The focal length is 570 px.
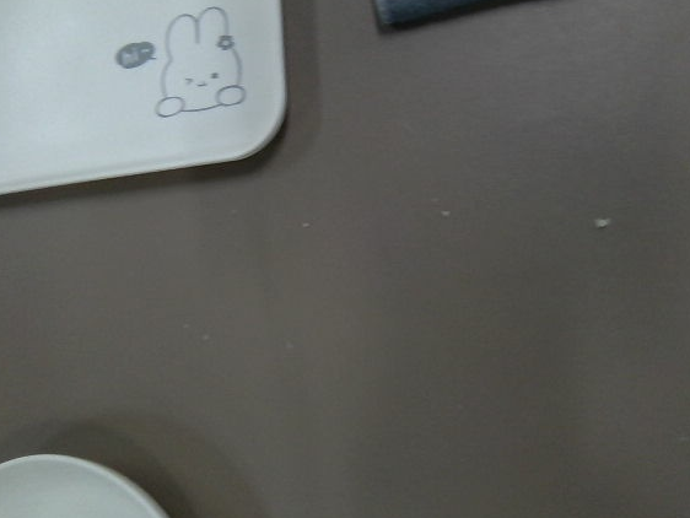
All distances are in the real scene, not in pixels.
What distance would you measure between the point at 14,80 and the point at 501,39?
1.055 ft

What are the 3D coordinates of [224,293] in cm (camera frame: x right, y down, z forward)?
(-7.1, 2.1, 33.7)

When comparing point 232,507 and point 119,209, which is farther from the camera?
point 119,209

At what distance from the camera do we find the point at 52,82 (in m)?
0.380

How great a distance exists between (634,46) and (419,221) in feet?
0.451

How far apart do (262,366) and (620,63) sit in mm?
249

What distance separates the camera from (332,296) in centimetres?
31.7

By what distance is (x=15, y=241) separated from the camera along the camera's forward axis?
0.385 metres

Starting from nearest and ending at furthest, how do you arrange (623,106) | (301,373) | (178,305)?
(623,106) → (301,373) → (178,305)

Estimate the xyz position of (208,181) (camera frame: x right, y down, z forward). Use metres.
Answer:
(-0.082, -0.047, 0.343)

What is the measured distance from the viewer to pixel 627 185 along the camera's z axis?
10.77 inches

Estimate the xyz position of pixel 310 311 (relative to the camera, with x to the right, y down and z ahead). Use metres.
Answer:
(-0.020, 0.029, 0.321)

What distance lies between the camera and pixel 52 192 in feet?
1.239

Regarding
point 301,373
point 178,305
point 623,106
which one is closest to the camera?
point 623,106

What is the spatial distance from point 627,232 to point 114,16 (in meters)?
0.334

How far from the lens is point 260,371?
328mm

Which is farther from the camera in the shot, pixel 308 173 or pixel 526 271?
pixel 308 173

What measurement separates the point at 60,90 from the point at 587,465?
386 millimetres

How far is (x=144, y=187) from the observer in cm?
35.6

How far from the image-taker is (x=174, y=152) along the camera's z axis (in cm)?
34.7

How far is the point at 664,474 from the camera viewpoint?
10.41 inches

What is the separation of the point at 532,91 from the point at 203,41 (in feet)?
0.648

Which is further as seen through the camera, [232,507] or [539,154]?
[232,507]
